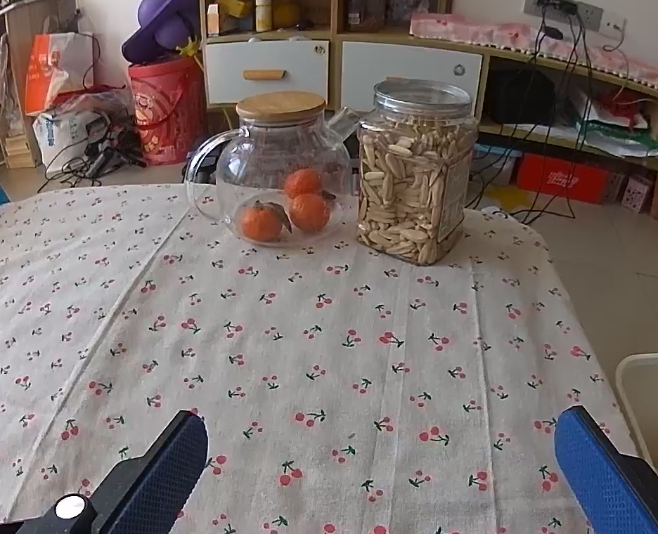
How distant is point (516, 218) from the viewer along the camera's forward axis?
41.78 inches

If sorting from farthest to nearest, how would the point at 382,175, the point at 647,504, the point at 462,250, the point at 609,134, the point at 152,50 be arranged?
the point at 152,50, the point at 609,134, the point at 462,250, the point at 382,175, the point at 647,504

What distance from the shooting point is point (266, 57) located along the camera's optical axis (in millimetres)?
1085

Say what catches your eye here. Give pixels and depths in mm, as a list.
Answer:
- cherry-print tablecloth (285, 363): 304 mm

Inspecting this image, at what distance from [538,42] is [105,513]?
4.048 feet

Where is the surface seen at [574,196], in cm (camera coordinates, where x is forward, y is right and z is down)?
(114.8, 73.3, -22.6)

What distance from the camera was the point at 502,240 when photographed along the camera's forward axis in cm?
42.0

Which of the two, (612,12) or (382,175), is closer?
(382,175)

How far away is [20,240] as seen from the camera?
0.443 meters

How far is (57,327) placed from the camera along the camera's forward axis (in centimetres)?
32.5

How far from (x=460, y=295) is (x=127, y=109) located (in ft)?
5.219

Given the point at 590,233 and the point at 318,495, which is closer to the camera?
the point at 318,495

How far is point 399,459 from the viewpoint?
23.9 centimetres

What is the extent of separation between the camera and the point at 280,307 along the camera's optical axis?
1.145ft

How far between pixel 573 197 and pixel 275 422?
1213mm

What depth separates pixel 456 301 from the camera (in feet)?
1.138

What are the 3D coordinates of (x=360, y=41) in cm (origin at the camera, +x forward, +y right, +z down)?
(101.4, 6.8, -58.4)

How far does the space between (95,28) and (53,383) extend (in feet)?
5.599
